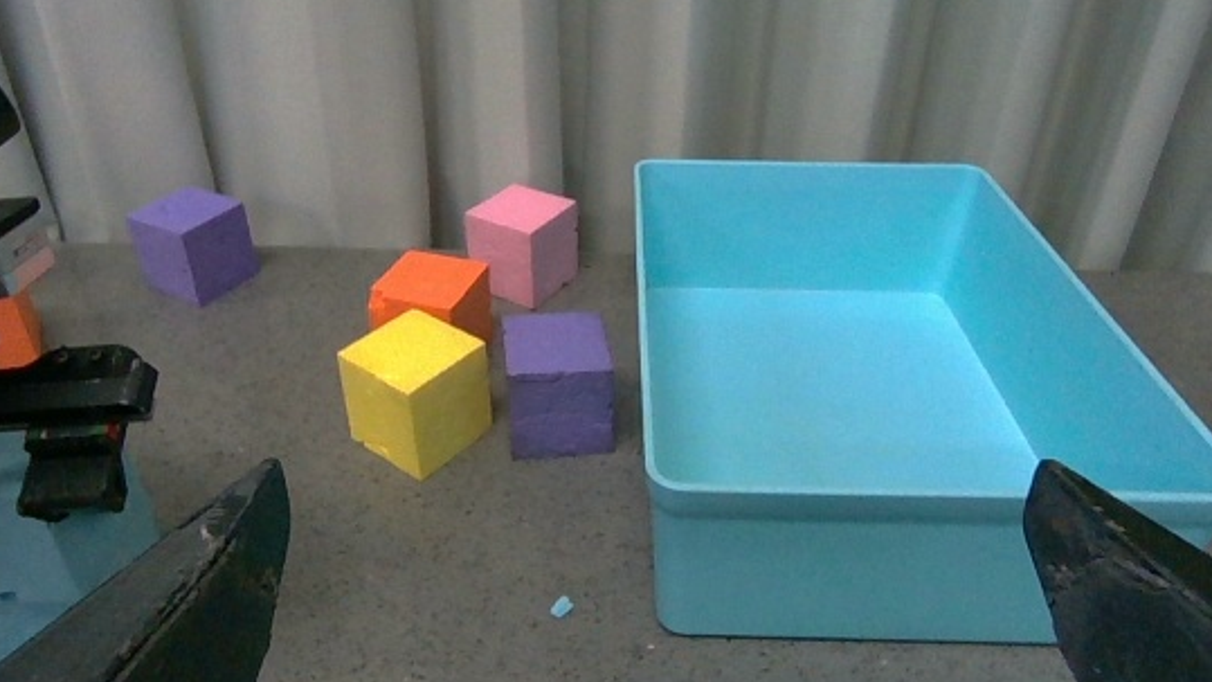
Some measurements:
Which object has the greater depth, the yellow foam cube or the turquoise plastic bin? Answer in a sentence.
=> The turquoise plastic bin, it's more distant.
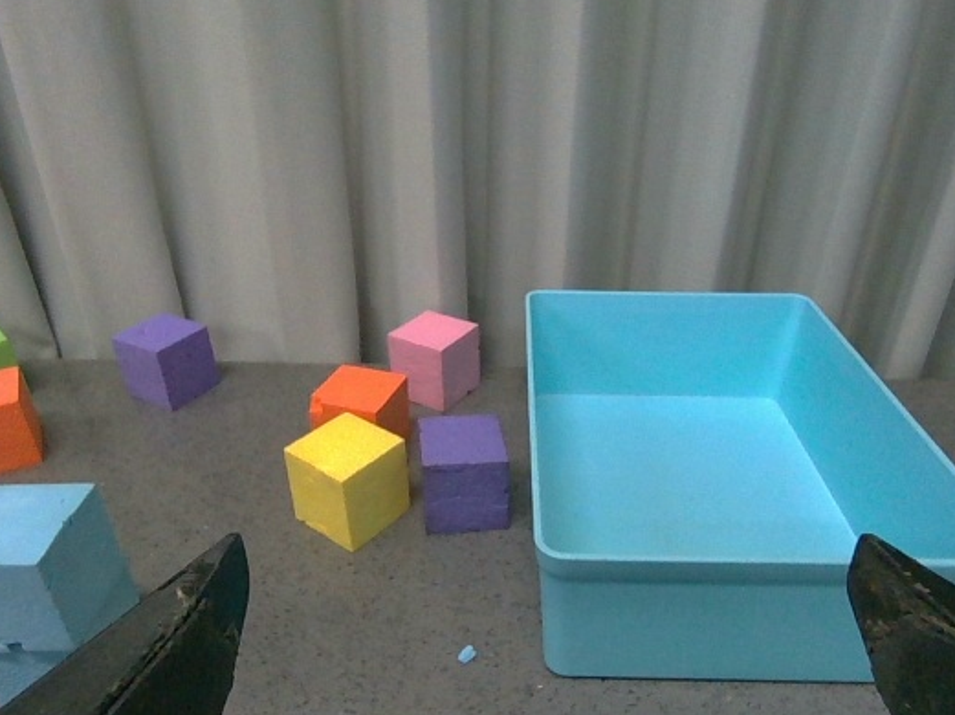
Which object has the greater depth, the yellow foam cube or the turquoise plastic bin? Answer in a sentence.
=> The turquoise plastic bin, it's more distant.
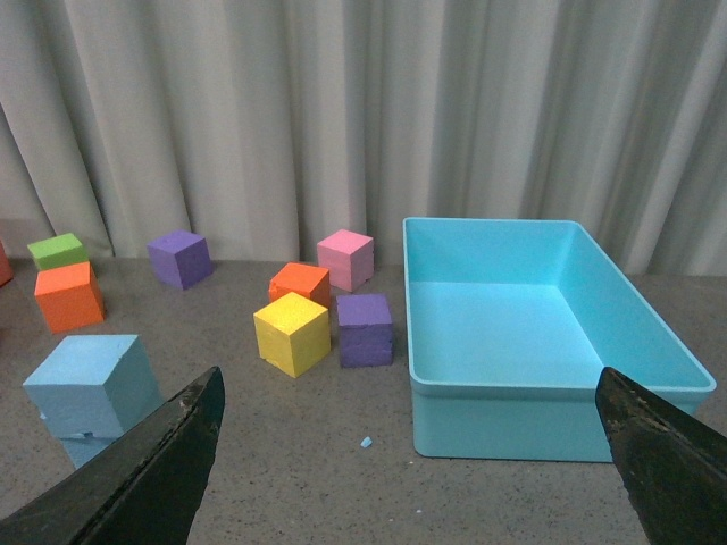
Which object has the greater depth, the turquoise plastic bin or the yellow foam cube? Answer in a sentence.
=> The turquoise plastic bin, it's more distant.
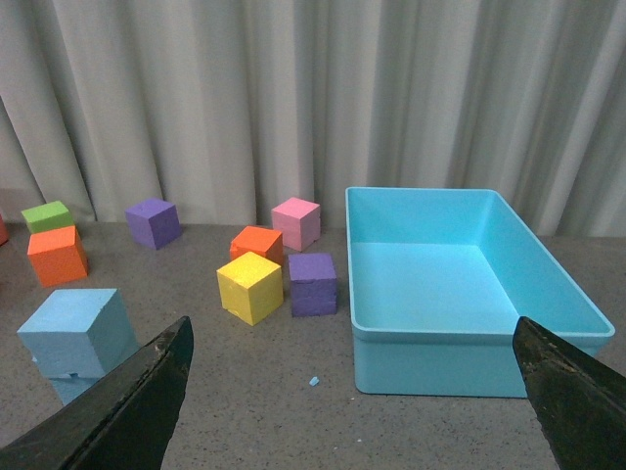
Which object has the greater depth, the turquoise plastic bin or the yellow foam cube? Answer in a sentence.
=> The turquoise plastic bin, it's more distant.
